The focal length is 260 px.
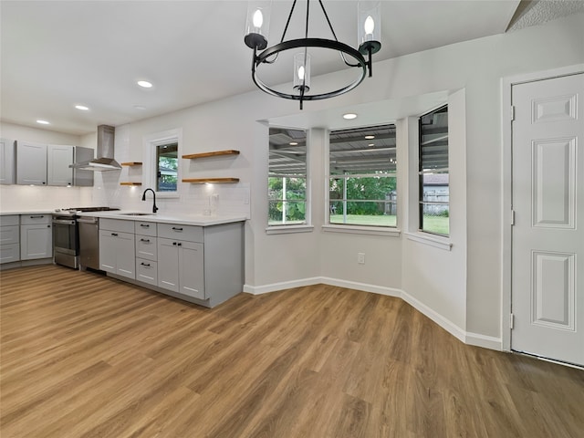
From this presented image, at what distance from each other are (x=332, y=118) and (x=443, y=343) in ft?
8.27

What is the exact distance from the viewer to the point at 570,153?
1.80 meters

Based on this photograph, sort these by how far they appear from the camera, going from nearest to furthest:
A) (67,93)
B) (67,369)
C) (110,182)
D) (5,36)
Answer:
(67,369) < (5,36) < (67,93) < (110,182)

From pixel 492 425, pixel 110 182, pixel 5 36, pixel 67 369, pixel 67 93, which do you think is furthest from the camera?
pixel 110 182

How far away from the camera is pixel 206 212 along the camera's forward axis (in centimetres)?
355

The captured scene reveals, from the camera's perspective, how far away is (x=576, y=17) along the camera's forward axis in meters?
1.79

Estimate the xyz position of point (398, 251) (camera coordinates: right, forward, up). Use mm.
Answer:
(1278, 3066, -389)

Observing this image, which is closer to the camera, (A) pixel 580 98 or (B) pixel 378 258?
(A) pixel 580 98

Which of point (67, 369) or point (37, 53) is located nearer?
point (67, 369)

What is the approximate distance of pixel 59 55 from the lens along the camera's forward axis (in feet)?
8.05

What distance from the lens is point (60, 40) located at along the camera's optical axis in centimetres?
223

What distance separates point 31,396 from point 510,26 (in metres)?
4.08

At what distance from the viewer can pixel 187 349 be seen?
201 centimetres

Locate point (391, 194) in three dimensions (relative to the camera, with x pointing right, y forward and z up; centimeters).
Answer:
(124, 320, 30)

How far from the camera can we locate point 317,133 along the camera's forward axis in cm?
347

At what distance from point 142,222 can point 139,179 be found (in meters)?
1.63

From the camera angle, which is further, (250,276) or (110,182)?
(110,182)

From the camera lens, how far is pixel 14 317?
2496 mm

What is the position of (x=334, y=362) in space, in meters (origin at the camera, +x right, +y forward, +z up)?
(0.31, 1.86, -1.05)

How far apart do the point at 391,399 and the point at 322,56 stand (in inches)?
110

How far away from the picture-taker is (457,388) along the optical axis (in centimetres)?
161

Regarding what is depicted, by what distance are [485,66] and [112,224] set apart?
14.9 ft

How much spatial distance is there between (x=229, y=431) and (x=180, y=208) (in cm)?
321
